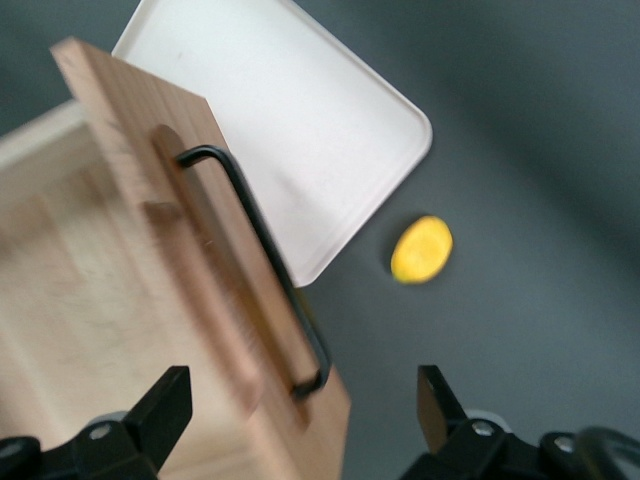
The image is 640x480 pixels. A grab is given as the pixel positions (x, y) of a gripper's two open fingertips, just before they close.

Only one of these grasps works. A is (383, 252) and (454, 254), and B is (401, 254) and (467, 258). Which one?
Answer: A

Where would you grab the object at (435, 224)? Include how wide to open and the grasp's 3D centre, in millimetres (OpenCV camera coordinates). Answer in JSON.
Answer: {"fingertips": [[395, 229], [444, 267]], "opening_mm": 74, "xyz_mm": [115, 10, 466]}

